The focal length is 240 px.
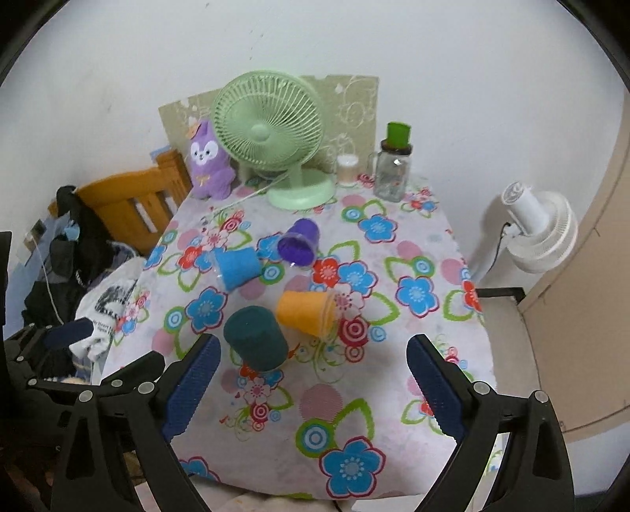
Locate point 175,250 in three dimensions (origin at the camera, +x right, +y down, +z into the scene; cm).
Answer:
(-32.9, -4.4, 51.1)

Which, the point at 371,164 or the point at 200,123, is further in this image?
the point at 371,164

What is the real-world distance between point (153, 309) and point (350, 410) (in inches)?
16.20

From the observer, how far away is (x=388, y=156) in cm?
47.8

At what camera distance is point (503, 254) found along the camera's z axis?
87.8 centimetres

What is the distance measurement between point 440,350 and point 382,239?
25.2cm

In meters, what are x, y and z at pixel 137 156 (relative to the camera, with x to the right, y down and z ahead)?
(-0.597, -0.382, 0.596)

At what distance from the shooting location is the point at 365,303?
0.40 metres

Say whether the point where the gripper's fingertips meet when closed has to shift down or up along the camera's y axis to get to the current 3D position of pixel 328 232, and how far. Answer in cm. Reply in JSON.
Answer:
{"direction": "up", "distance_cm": 11.5}

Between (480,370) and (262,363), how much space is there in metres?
0.34

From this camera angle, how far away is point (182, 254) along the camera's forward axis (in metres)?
0.50

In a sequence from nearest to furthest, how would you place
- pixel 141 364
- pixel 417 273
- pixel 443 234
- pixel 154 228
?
pixel 141 364 < pixel 417 273 < pixel 443 234 < pixel 154 228

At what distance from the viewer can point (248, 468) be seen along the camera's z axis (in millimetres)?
241

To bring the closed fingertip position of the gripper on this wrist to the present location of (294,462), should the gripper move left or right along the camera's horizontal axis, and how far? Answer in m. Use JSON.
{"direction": "left", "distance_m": 0.026}

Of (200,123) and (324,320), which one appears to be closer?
(324,320)

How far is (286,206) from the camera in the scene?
565mm

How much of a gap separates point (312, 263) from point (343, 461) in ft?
1.09

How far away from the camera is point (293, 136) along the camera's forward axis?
38.0 cm

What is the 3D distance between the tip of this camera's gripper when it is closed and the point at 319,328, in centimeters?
19.3

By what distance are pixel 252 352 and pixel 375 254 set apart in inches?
11.74

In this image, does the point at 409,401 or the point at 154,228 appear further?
the point at 154,228

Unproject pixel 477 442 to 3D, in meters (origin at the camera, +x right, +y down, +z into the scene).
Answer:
(0.047, 0.050, 0.043)

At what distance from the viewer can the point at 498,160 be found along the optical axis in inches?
21.42

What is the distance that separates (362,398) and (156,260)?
1.733 ft

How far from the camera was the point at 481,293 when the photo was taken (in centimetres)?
113.4

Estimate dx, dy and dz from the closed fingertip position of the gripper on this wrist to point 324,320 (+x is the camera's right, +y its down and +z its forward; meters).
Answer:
(0.014, 0.031, 0.189)

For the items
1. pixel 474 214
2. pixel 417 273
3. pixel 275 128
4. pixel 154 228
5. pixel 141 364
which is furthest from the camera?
pixel 154 228
